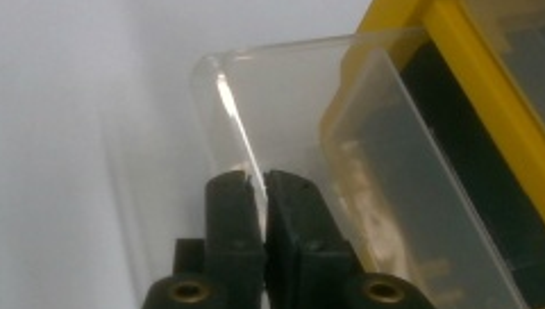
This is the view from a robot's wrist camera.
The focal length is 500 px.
Compare the depth of the spot at (32, 178) and the spot at (221, 271). Which is farther?
a) the spot at (221, 271)
b) the spot at (32, 178)
Answer: b) the spot at (32, 178)
Does the spot at (55, 46) appear deeper in the image than the spot at (516, 128)?
a) Yes
b) No
Answer: a) Yes
Would you say the spot at (484, 241) or the spot at (403, 164) is farther from the camera?
a) the spot at (403, 164)
b) the spot at (484, 241)
Answer: a) the spot at (403, 164)
From the camera, how far is the spot at (539, 166)?
a) 267 millimetres
b) 419 millimetres
c) 170 millimetres
Answer: c) 170 millimetres
What is the distance between the spot at (221, 271) and the spot at (55, 46), measured point to point?
a) 723 millimetres
b) 435 millimetres
c) 262 millimetres
d) 1202 millimetres
Answer: c) 262 millimetres
Not the pixel distance, the real one: how far is the spot at (484, 241) from the spot at (516, 128)?
a) 39 millimetres
b) 77 millimetres
Answer: a) 39 millimetres
